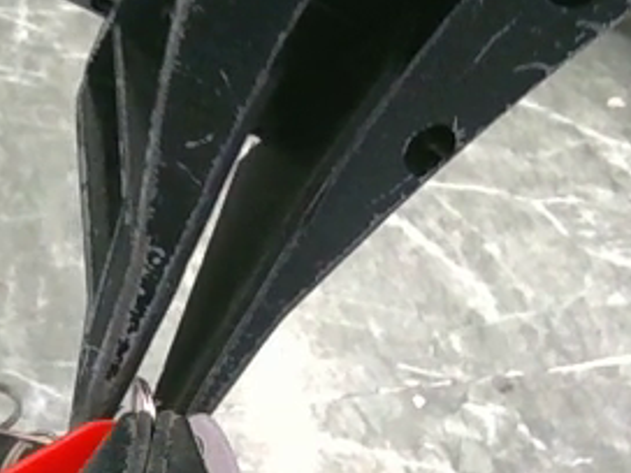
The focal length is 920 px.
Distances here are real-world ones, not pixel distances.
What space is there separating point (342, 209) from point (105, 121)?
6.1 cm

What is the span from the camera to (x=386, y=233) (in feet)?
1.837

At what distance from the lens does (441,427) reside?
495mm

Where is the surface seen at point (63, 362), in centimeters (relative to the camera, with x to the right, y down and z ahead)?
(-14.0, 7.0, 49.2)

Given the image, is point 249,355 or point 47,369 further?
point 47,369

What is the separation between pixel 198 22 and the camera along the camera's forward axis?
136mm

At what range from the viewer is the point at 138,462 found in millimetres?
116

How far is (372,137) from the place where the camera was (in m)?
0.151

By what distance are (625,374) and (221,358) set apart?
40.9 centimetres

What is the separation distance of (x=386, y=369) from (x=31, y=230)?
0.740ft

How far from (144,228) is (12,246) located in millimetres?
408

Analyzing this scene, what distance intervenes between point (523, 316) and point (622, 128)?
0.161 metres

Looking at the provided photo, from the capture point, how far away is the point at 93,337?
0.163 metres

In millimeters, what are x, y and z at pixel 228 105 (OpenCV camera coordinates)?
(-14, -20, 143)

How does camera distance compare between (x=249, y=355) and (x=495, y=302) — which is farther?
(x=495, y=302)

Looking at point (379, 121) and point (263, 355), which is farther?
point (263, 355)

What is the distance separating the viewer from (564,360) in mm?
525

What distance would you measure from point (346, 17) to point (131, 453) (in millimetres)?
79

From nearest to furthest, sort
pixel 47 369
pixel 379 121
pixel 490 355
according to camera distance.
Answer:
pixel 379 121
pixel 47 369
pixel 490 355

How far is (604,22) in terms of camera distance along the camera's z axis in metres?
0.140

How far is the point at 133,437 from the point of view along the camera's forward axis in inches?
5.08

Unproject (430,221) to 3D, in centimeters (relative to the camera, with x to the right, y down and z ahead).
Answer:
(6.7, -0.8, 56.8)

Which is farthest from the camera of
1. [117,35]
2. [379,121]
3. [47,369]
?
[47,369]
